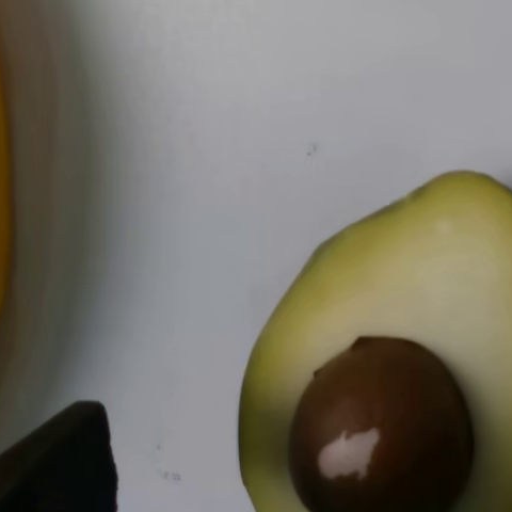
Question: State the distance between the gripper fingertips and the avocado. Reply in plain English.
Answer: The avocado is 2.2 cm away.

